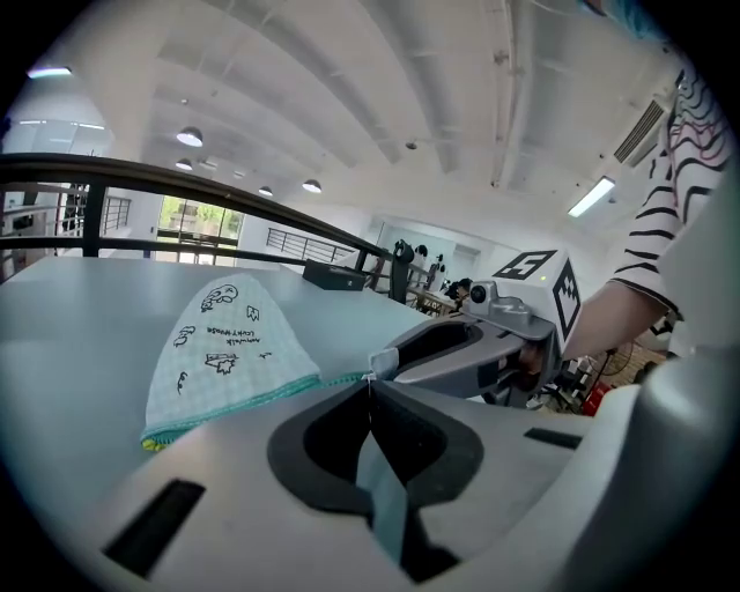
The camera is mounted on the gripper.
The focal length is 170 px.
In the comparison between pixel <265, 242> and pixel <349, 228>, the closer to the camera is pixel <349, 228>.
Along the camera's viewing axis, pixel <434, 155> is 323 centimetres out.
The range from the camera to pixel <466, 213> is 357 centimetres.
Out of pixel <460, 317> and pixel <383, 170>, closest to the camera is pixel <460, 317>.
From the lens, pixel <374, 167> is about 442 centimetres away.
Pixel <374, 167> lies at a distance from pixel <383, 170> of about 34 centimetres.
